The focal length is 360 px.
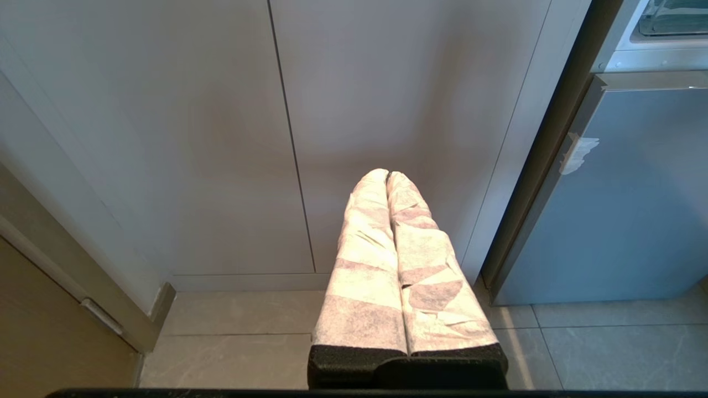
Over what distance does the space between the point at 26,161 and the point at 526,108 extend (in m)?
0.974

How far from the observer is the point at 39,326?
2.412 feet

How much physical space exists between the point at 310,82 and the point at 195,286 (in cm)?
86.1

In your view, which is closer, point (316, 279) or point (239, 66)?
point (239, 66)

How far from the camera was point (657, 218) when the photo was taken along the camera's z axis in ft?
2.873

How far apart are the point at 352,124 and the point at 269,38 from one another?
22.9 cm

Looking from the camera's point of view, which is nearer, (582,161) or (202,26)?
(202,26)

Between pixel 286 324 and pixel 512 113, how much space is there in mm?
900

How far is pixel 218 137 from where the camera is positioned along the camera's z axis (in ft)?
2.556

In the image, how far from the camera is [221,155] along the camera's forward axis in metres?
0.816

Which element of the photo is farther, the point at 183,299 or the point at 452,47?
the point at 183,299

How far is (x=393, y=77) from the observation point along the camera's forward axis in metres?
0.683

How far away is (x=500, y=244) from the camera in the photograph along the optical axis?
106.5cm

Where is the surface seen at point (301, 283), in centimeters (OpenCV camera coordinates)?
(-16.3, 27.7, 122.4)

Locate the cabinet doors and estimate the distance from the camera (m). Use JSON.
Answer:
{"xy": [221, 139], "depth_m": 0.782}

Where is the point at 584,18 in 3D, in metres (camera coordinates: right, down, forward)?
(0.400, -0.311, 0.620)

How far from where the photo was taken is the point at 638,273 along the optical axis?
1.061 meters

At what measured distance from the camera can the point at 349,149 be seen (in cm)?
81.0
